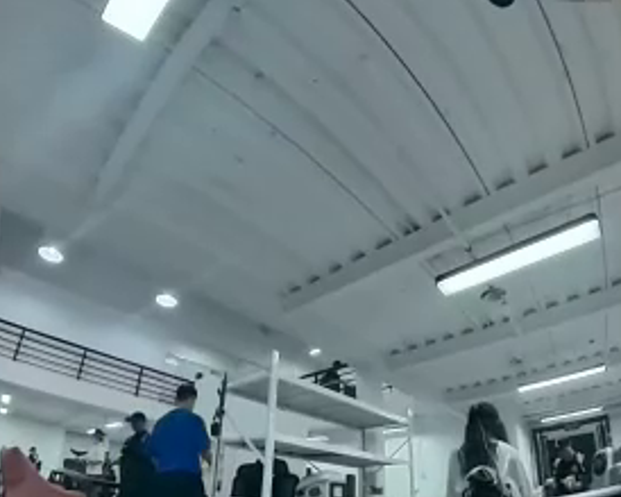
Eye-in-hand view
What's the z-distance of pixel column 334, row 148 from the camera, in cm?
218 cm

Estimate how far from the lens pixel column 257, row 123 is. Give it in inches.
80 in

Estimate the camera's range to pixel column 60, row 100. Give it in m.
1.71 m

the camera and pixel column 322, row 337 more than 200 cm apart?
yes

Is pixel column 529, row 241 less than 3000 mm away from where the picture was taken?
yes

